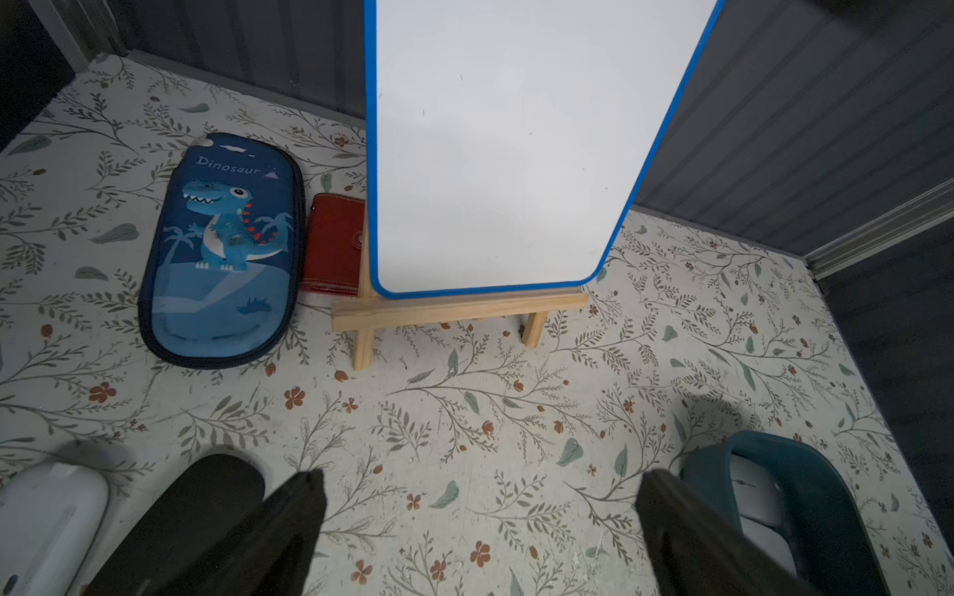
Prompt: What's the along-axis gap between the gripper tips and the red wallet (inches)? Number only.
Response: 9.9

Prompt: Report the distance the blue case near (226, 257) lies ahead of the fingertips along the gripper's heading. Use inches. Number only.
Response: 8.0

Prompt: Could you tell me how far to the left or right the blue case is from the fingers (inches)? Number only. Count right as positive.
Response: -8.2

Prompt: Where does the red wallet sit laterally compared with the fingertips (inches)? Number only. Count right as positive.
Response: -5.6

